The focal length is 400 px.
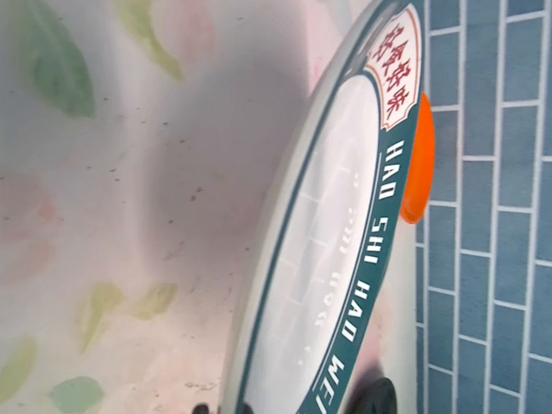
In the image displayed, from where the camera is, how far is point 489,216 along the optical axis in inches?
22.46

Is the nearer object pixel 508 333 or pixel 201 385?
pixel 201 385

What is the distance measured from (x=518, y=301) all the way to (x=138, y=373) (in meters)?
0.544

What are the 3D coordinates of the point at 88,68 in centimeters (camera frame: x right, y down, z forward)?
(-8.3, -5.7, 16.1)

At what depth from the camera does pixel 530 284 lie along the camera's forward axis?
567 millimetres

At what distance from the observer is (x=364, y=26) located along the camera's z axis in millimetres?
101

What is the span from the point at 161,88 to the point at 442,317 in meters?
0.580

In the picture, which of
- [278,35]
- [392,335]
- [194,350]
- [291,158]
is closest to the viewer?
[291,158]

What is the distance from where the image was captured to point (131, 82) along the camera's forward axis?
18.0cm

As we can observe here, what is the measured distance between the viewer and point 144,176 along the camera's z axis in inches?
7.51

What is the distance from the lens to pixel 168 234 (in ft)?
0.680

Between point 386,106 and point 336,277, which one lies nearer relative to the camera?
point 386,106

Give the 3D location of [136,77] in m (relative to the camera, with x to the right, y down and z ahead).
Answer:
(-0.069, -0.058, 0.182)

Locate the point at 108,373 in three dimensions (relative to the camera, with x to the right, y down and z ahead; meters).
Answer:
(-0.081, 0.074, 0.182)

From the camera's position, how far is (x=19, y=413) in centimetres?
14.8

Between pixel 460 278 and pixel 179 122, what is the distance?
0.527 meters

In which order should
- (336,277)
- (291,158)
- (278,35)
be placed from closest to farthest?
(291,158) → (336,277) → (278,35)

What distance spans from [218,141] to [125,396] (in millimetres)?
138

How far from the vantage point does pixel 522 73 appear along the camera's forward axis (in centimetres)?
50.8

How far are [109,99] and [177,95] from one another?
42mm

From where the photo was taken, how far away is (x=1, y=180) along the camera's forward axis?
5.31 inches

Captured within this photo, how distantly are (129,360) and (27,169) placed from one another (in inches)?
4.00

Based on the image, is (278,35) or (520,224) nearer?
(278,35)
